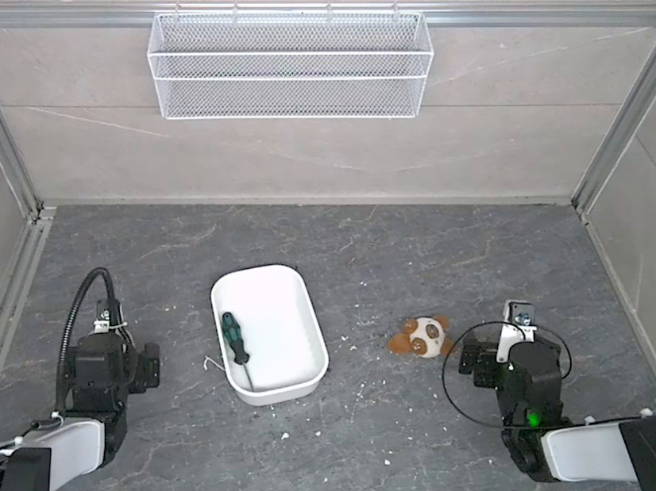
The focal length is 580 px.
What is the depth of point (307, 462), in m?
0.884
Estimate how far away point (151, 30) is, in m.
0.888
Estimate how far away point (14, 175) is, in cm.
117.0
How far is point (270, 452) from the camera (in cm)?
89.2
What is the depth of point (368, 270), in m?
1.117
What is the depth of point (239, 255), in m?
1.141
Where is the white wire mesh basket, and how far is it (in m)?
(198, 70), 0.900 m
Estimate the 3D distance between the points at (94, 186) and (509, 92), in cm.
84.7
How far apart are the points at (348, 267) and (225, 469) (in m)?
0.444
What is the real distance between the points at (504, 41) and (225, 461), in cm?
83.4
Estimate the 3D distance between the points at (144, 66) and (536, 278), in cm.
80.7
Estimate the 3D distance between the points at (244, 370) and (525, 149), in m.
0.720
